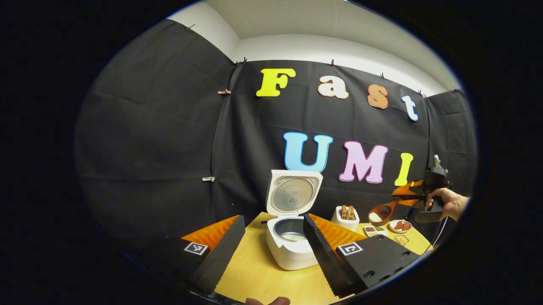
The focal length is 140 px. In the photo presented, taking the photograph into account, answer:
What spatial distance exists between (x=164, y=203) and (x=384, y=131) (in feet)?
4.94

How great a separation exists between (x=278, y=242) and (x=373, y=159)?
83.3cm

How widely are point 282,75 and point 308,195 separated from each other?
3.210 ft

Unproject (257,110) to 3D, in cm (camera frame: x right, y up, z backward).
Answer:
(-10.8, 37.0, -94.1)

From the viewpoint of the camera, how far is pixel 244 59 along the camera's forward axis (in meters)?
0.99

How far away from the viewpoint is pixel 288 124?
0.89 m

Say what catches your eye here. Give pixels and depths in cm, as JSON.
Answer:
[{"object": "toaster", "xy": [345, 217], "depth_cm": 56.3}, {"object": "rice cooker", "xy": [293, 248], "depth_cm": 31.2}]

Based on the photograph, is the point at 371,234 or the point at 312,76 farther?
the point at 312,76

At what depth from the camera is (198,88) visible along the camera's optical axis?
0.68m

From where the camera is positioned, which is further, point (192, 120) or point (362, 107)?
point (362, 107)

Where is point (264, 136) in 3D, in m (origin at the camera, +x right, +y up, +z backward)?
(-0.055, 0.147, -0.928)

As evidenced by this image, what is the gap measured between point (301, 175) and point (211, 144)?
2.248ft

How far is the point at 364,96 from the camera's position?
2.519 ft

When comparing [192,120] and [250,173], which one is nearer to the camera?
[192,120]

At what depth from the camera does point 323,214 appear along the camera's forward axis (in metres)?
0.83

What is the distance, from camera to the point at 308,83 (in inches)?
34.21

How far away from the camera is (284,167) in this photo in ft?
2.96

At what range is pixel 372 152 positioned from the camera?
0.75m
